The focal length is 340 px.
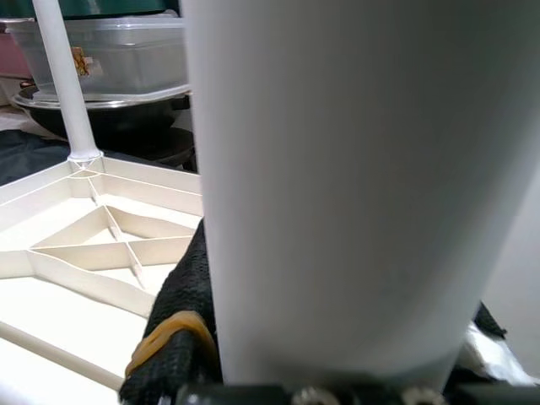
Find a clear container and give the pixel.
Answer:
(110,51)

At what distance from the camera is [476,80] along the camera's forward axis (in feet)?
0.144

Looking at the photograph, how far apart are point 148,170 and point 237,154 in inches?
12.51

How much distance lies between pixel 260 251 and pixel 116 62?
1.759 feet

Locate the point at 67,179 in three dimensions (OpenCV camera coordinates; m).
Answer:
(-0.210, -0.021, 0.352)

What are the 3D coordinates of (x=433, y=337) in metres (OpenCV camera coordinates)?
(0.031, 0.026, 0.065)

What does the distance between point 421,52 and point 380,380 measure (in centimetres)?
6.0

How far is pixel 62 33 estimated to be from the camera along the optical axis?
0.329 m

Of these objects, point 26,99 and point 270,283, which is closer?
point 270,283

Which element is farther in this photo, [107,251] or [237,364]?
[107,251]

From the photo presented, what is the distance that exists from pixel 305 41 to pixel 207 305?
0.165ft

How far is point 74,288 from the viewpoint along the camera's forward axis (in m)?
0.226

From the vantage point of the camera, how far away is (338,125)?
47 millimetres

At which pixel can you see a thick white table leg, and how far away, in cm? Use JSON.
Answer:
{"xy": [338, 168], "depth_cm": 4.9}

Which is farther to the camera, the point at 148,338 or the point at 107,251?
the point at 107,251

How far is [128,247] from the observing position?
248 mm

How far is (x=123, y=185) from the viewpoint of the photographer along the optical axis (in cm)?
35.1

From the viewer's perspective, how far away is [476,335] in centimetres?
7.2

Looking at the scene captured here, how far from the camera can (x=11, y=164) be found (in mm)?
416
